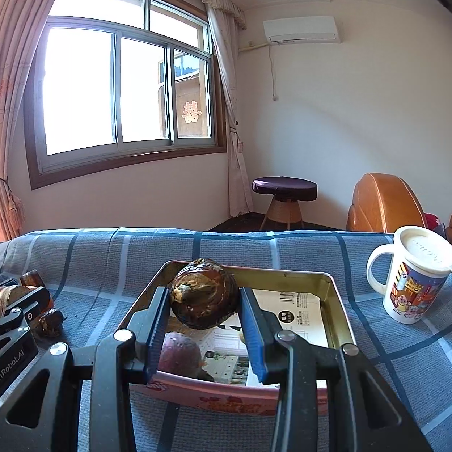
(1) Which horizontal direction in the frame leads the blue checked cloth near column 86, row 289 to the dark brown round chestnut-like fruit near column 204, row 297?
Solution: right
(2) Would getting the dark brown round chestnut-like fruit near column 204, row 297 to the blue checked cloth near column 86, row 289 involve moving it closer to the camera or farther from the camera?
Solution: farther
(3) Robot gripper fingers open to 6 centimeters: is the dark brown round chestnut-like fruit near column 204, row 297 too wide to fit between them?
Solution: no
